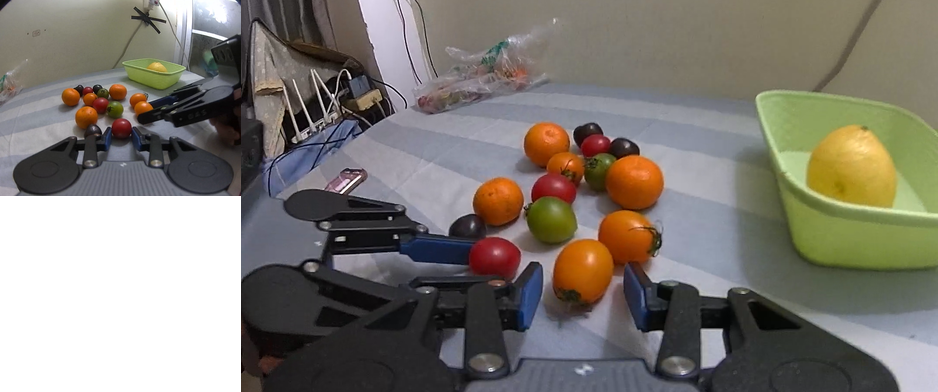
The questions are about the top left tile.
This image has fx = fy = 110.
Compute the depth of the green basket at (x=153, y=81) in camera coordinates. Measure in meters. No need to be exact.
around 0.30 m
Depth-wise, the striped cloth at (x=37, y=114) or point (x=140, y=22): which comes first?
the striped cloth at (x=37, y=114)
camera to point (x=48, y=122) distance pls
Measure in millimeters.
around 188 mm
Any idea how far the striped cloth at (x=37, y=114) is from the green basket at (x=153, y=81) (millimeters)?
around 306 mm
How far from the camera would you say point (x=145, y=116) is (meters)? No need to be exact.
around 0.17 m
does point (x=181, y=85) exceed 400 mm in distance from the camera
no
